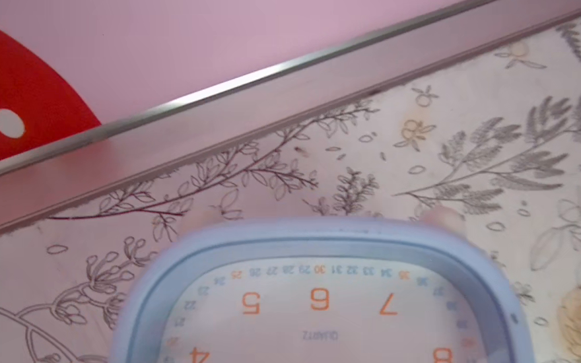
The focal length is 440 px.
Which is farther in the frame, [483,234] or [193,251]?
[483,234]

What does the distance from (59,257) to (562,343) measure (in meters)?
0.186

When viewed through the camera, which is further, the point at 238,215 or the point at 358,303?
the point at 238,215

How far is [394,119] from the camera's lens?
18.9 centimetres

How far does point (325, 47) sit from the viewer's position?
21.5cm

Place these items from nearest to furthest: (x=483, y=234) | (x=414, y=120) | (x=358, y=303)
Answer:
(x=358, y=303)
(x=483, y=234)
(x=414, y=120)

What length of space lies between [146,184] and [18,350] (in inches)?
2.76

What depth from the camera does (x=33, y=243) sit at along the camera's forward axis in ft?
0.562

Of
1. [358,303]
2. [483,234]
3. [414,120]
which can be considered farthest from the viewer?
[414,120]

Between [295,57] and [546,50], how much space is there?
0.113 m

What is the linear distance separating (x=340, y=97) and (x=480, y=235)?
0.080m

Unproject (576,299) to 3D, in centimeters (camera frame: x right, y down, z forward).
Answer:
(10.7, 4.1, 15.4)

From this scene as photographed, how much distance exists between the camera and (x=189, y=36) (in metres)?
0.188

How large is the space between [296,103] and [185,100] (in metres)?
0.048

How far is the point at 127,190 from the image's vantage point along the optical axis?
0.181 meters

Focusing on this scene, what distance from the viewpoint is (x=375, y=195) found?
174 mm

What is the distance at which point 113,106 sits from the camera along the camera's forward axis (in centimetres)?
19.8

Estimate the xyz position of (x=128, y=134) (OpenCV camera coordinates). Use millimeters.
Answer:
(-66, -16, 193)

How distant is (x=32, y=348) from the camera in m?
0.154

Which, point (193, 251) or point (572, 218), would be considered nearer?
point (193, 251)

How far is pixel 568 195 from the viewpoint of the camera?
6.75 inches

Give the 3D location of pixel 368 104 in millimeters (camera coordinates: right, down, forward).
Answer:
(33, -29, 192)

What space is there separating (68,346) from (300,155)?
0.107 m
